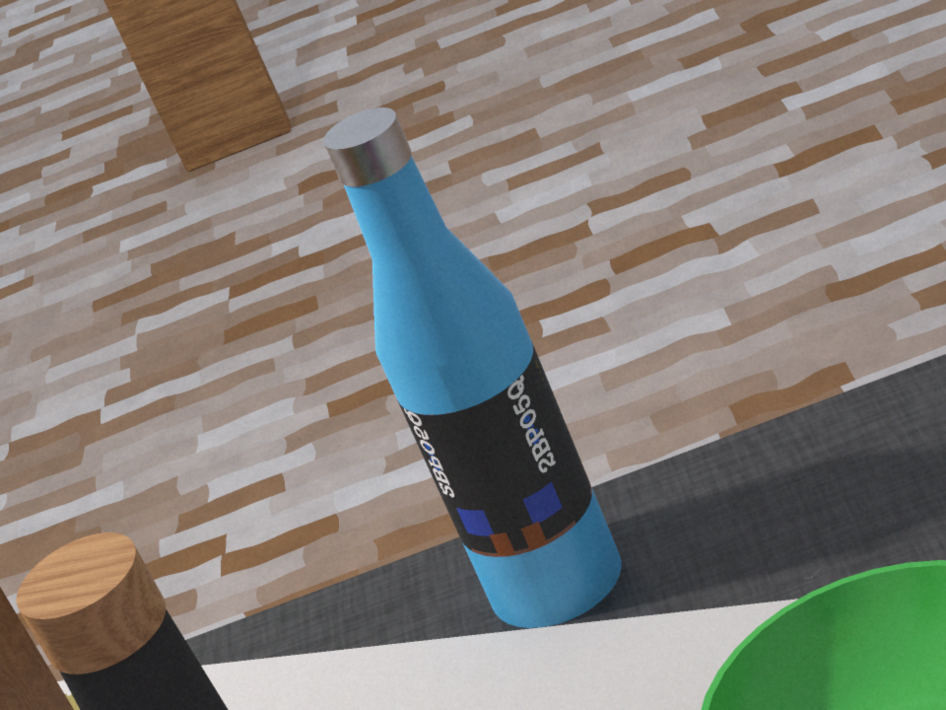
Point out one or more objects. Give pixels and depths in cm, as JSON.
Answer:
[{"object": "bottle", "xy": [473, 391], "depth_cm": 86.9}]

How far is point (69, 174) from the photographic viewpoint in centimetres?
375.9

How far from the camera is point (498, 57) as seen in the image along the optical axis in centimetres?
351.6

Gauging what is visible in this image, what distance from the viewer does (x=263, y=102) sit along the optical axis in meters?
3.531

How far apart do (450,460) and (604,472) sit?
5.137 feet

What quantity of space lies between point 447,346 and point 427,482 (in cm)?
170.4

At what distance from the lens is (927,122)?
2842 mm

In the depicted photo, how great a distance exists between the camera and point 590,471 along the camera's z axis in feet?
8.059

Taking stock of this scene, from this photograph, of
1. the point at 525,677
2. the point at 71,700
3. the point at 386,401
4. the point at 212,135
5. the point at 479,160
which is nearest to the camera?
the point at 525,677

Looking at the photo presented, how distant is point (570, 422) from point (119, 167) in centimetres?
140.6

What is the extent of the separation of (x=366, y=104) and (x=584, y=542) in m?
2.685

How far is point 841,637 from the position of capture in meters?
0.825

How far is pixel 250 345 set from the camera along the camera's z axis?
299.9cm

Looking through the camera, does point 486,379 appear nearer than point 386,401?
Yes

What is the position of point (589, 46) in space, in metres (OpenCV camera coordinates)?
(0.182, -0.480, 3.423)

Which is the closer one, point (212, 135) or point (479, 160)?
point (479, 160)

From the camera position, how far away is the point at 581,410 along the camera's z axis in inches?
101.07

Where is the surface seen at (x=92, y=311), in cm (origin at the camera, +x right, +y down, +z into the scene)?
(-56.8, -6.5, 327.1)
